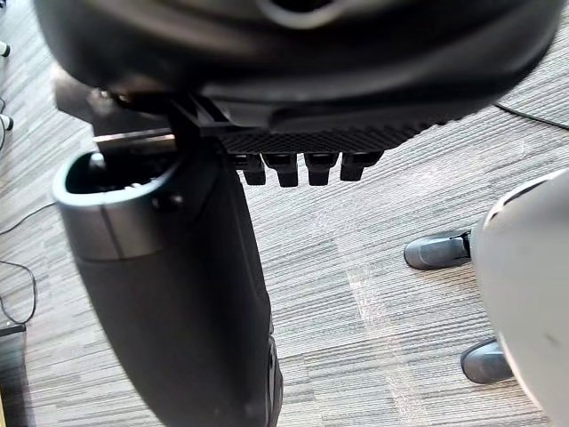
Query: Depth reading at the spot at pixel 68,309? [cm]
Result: 91.6 centimetres
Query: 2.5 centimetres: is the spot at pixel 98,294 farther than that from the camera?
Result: Yes
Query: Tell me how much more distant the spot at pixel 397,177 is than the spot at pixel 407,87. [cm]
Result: 50.1 centimetres
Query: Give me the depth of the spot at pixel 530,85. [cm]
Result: 47.2 centimetres
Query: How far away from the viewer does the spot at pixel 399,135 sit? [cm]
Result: 7.1 centimetres
